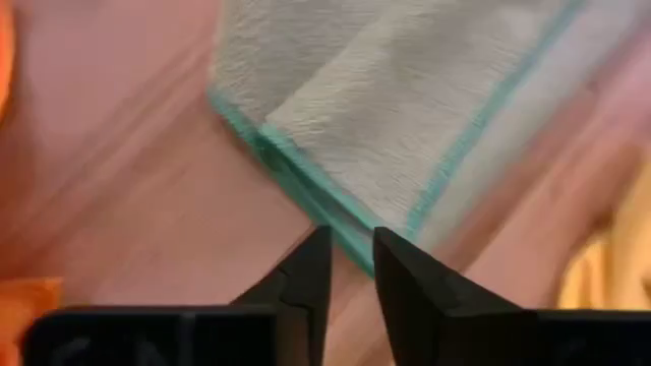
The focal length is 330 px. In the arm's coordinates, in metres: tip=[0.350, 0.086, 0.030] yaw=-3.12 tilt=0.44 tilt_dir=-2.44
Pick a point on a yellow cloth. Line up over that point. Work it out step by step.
Yellow cloth: at (606, 281)
Spot straight below the gripper: (321, 223)
Error right in the picture ≈ 0.172 m
Error up in the picture ≈ -0.045 m
Picture right, in the arm's axes = (cos(yaw), sin(yaw)) = (cos(-3.12), sin(-3.12)) = (-1.000, -0.022)
Picture up, in the arm's axes = (-sin(yaw), cos(yaw)) = (0.022, -1.000)
Move = error right * picture right + error up * picture up = 0.172 * (-1.000, -0.022) + (-0.045) * (0.022, -1.000) = (-0.173, 0.041) m
New position = tip + move = (0.350, 0.086) + (-0.173, 0.041) = (0.177, 0.127) m
Distance to move = sqrt((-0.173)^2 + 0.041^2) = 0.178 m
Lined up before moving (within 0.02 m)? 0.178 >= 0.02, so no
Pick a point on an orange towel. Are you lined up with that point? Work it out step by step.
Orange towel: at (27, 295)
Spot straight below the gripper: (321, 223)
Error right in the picture ≈ -0.104 m
Error up in the picture ≈ -0.017 m
Picture right, in the arm's axes = (cos(yaw), sin(yaw)) = (cos(-3.12), sin(-3.12)) = (-1.000, -0.022)
Picture up, in the arm's axes = (-sin(yaw), cos(yaw)) = (0.022, -1.000)
Move = error right * picture right + error up * picture up = -0.104 * (-1.000, -0.022) + (-0.017) * (0.022, -1.000) = (0.104, 0.019) m
New position = tip + move = (0.350, 0.086) + (0.104, 0.019) = (0.454, 0.105) m
Distance to move = sqrt(0.104^2 + 0.019^2) = 0.106 m
Lined up (within 0.02 m)? 0.106 >= 0.02, so no
